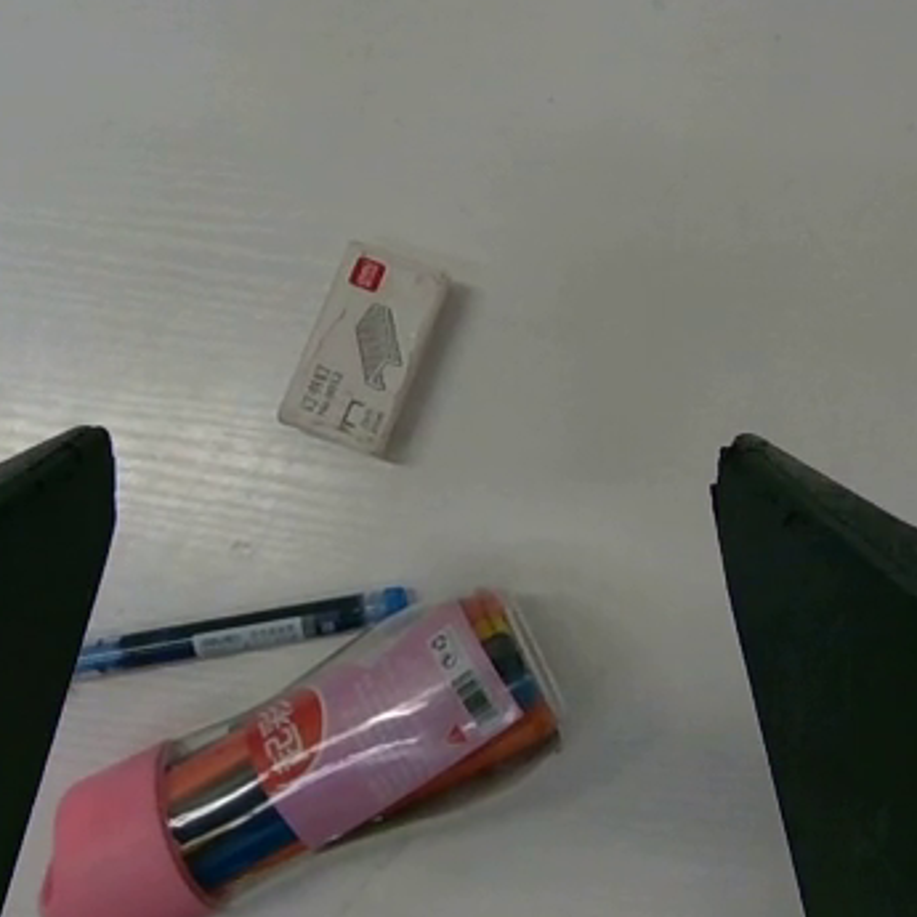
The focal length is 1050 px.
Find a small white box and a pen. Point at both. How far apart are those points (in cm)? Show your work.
Small white box: at (384, 304), depth: about 28.6 cm
Pen: at (288, 623), depth: about 27.7 cm
Offset in the image plane: about 8.8 cm
Depth offset = 28.6 - 27.7 = 0.9 cm
Straight-line distance = sqrt(offset in the image plane^2 + depth offset^2) = sqrt(8.8^2 + 0.9^2) = 8.8 cm
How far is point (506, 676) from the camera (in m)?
0.234
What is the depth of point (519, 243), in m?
0.303
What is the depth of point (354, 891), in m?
0.270
